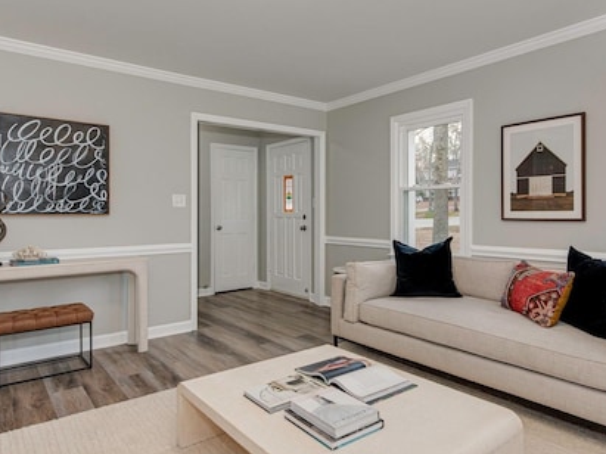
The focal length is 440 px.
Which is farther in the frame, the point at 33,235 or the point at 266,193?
the point at 266,193

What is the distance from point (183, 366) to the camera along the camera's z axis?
11.2 feet

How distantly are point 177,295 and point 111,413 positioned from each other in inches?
67.3

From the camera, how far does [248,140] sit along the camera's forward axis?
258 inches

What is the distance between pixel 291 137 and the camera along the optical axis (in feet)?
19.7

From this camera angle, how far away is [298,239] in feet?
19.4

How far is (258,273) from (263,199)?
1.10m

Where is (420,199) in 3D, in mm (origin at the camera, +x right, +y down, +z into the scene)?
(1185, -273, 4316)

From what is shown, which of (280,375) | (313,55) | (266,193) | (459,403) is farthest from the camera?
(266,193)

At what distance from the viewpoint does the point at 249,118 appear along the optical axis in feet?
15.4

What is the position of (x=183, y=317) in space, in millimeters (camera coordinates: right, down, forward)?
(-1116, 859, 4346)

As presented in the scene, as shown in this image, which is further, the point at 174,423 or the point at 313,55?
the point at 313,55

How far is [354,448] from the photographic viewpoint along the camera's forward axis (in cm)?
150

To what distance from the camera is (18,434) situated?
8.13 feet

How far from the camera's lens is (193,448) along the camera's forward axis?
2.23 metres

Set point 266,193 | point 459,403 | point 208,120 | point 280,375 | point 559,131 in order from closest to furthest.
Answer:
point 459,403
point 280,375
point 559,131
point 208,120
point 266,193

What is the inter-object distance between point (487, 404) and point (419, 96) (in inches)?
123

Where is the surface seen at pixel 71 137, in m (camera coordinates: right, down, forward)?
(-1.86, -0.73, 3.76)

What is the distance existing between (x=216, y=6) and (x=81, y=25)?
1.05 m

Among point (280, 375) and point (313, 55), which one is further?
point (313, 55)

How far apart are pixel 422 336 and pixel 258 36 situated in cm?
243

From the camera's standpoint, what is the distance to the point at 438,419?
5.42ft

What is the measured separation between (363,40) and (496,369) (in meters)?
2.48
